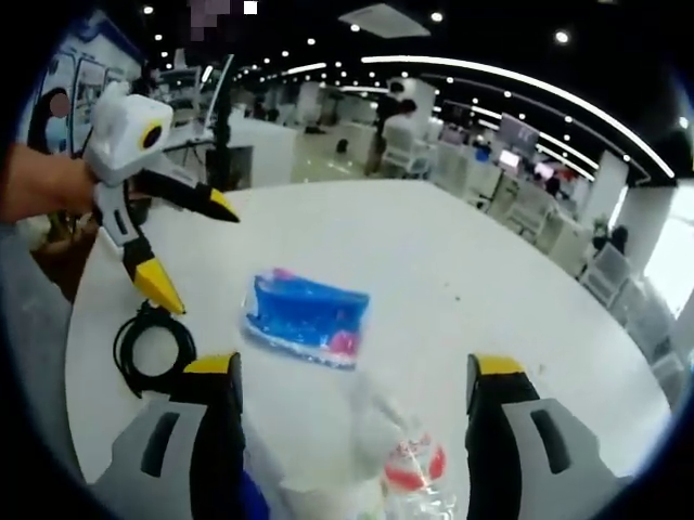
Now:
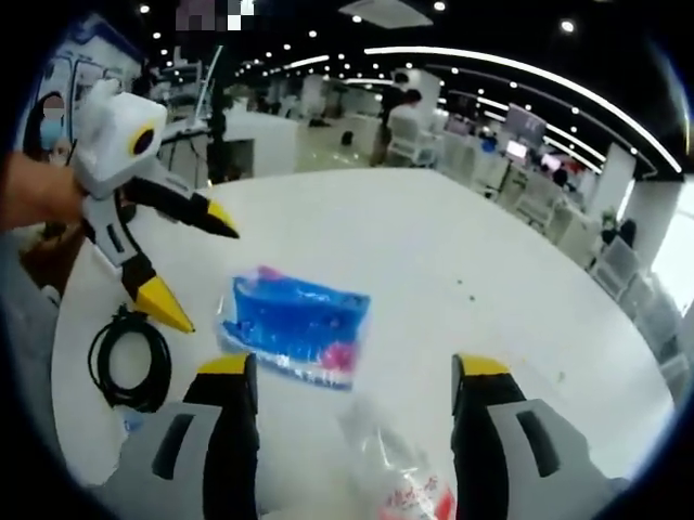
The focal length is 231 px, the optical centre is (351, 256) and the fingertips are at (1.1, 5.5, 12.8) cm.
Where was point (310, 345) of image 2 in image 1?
[319, 333]
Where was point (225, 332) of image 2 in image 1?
[248, 322]
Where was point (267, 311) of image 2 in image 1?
[283, 305]
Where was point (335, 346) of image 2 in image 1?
[341, 334]
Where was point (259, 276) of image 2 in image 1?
[274, 276]
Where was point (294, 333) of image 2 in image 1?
[306, 323]
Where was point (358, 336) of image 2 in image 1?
[361, 327]
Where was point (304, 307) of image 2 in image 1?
[314, 302]
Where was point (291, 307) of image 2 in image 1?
[303, 301]
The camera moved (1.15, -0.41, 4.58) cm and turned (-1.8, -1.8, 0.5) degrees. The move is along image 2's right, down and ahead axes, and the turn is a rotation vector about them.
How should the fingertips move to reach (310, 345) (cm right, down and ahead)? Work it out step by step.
In image 1: (319, 333)
Lens distortion: small
Without the rotation = (319, 333) rotated by (1.8, 1.8, -0.5) degrees = (327, 325)
Disparity in y = 325 - 345 = -20 px
Pixels from centre = 325 - 256 = 69 px
Depth = (focal length * move down - pixels from centre * move ahead) / disparity = (231 * (-0.41) - 69 * 4.58) / (-20) = (-94.71 - 316.02) / (-20) = -410.73 / (-20) = 20.5 cm
Right of the camera ~ -3.9 cm
Down from the camera ~ 8.5 cm
From the fingertips = (right, down, depth) - fingertips = (-3.9, 8.5, 20.5) - (1.1, 5.5, 12.8) = (-5.0, 3.0, 7.7) cm
If I closed now, would that point be between the fingertips? no
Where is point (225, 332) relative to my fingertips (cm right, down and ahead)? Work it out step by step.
In image 1: (248, 322)
Lens distortion: too large to triangulate
Estimated depth ~ 17.9 cm
Right of the camera ~ -11.5 cm
Down from the camera ~ 6.9 cm
From the fingertips = (right, down, depth) - fingertips = (-11.5, 6.9, 17.9) - (1.1, 5.5, 12.8) = (-12.6, 1.4, 5.1) cm
If I closed now, would that point be between the fingertips? no
